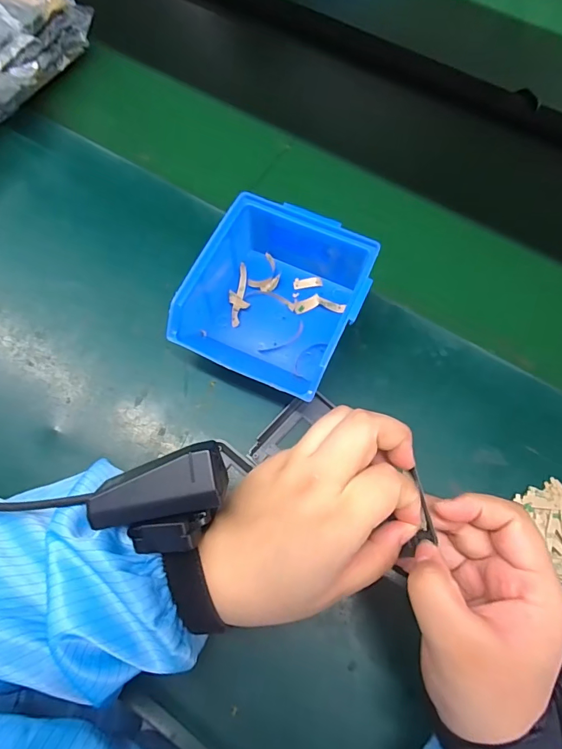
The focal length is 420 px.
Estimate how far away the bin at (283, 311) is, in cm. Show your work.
Opposite edges: (310, 211), (232, 372)
Real size ≈ 14.4 cm
Size in pixels = √((310 - 232)² + (372 - 211)²) = 179 px
Depth = focal length · real size / size in pixels = 420 · 14.4 / 179 = 33.8 cm
